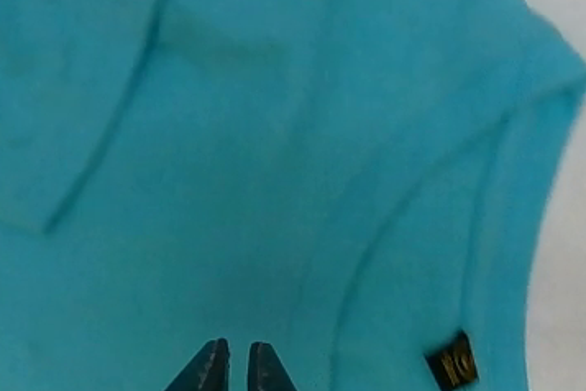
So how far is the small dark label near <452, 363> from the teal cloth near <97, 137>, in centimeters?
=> 14.5 cm
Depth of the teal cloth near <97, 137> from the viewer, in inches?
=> 8.6 in
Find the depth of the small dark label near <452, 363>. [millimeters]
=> 223 mm
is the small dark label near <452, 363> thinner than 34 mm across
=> Yep
